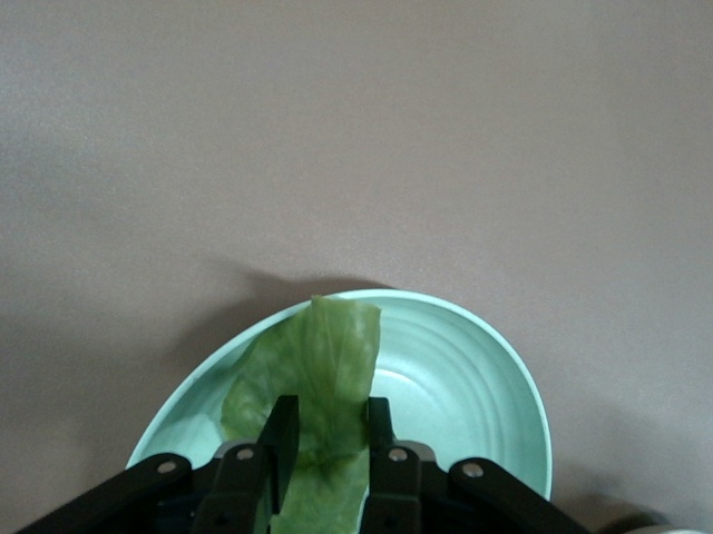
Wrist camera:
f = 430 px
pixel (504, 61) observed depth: 216 mm
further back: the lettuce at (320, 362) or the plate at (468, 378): The plate
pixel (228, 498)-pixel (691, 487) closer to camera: Pixel (228, 498)
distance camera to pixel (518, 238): 227 mm
